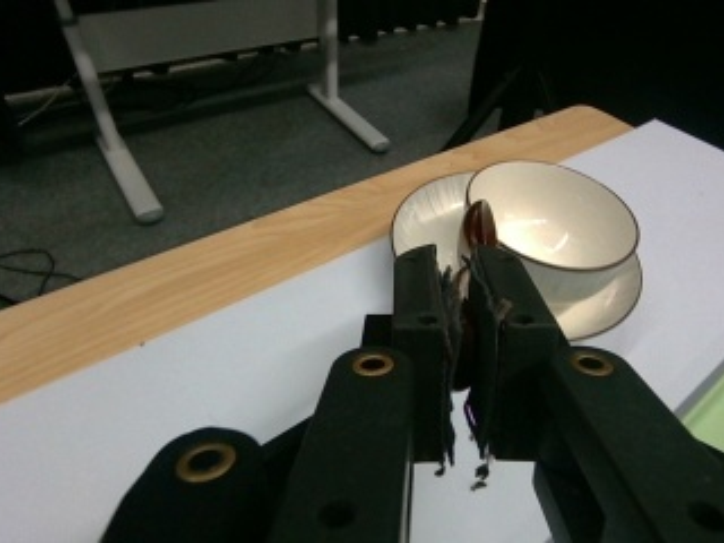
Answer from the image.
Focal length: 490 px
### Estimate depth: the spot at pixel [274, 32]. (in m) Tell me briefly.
Its depth is about 1.65 m.

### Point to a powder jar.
I don't see a powder jar.

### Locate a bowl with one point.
[555, 227]

